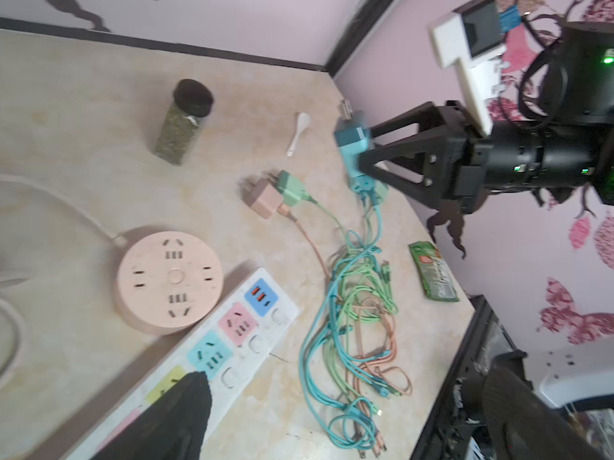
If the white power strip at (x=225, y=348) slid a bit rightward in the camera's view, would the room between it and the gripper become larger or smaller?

smaller

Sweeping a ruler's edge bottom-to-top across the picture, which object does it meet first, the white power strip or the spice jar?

the white power strip

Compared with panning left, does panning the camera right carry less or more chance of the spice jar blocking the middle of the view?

less

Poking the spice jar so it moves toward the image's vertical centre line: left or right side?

left

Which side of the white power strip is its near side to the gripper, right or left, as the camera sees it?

right

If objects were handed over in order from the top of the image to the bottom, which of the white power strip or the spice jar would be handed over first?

the spice jar

